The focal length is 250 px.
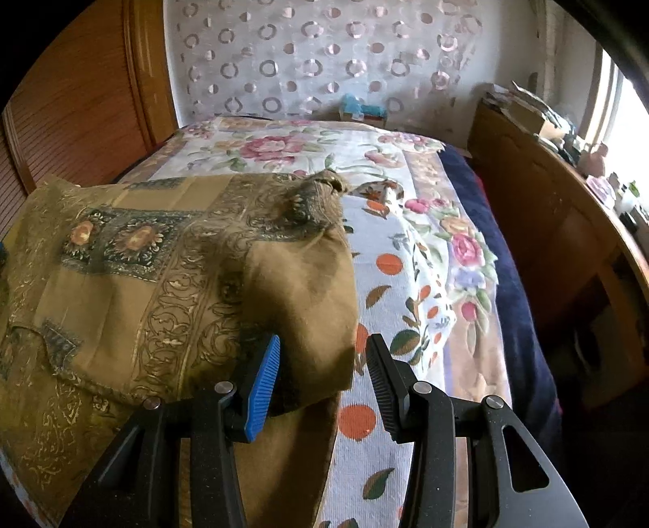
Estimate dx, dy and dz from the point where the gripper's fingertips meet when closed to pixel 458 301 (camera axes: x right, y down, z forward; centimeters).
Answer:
(34.7, 1.7, 45.3)

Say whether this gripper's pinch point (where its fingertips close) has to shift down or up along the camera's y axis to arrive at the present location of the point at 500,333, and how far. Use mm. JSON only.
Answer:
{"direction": "down", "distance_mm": 98}

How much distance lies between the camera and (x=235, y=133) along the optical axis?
3.794 feet

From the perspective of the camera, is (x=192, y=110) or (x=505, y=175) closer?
(x=505, y=175)

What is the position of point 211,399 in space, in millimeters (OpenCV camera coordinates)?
(-34, 36, 67)

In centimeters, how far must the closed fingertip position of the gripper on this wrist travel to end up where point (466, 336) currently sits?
53.7

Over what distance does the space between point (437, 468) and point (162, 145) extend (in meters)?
1.522

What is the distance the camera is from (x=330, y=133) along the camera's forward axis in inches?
45.60

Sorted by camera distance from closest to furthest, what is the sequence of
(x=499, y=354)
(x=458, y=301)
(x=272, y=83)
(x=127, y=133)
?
(x=499, y=354), (x=458, y=301), (x=127, y=133), (x=272, y=83)

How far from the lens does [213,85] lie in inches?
56.92

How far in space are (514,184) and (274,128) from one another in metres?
1.428

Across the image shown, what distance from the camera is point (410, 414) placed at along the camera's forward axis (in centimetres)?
6.7

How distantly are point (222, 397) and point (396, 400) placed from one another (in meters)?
0.053

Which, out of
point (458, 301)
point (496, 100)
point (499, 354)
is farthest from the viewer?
point (496, 100)

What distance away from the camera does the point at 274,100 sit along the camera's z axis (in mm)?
1576

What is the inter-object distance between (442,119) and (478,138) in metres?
0.317

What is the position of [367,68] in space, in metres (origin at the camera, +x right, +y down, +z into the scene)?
(0.321, -1.512, 1.325)

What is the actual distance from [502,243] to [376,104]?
57.29 inches

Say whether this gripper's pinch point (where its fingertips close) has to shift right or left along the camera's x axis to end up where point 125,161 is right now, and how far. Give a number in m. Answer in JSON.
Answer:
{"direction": "left", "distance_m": 0.894}

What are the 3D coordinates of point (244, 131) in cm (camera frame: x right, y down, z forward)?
(-42.6, -81.7, 117.5)

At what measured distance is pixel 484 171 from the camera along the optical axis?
4.616 feet

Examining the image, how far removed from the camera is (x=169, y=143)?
1.050 m

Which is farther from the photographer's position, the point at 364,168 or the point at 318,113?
the point at 318,113

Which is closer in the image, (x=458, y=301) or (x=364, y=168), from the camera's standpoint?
(x=458, y=301)

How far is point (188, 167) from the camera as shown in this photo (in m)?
0.918

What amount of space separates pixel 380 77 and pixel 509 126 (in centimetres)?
95.8

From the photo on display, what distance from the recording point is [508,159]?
44.40 inches
